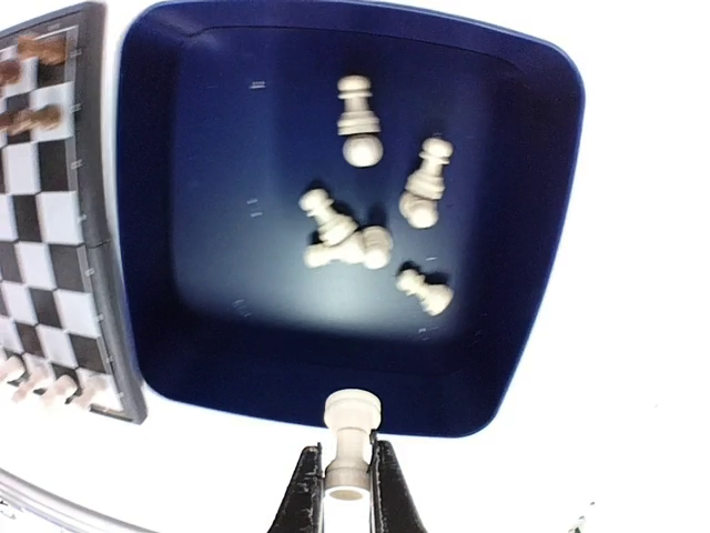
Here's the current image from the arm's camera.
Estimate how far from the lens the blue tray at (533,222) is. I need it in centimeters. 15.3
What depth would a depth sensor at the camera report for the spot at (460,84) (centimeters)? 16.6
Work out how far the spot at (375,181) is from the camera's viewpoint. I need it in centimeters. 18.6
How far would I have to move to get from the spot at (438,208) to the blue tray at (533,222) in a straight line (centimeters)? 5.1
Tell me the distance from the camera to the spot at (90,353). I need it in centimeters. 21.8
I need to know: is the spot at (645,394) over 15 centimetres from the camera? Yep
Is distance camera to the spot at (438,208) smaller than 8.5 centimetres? Nope
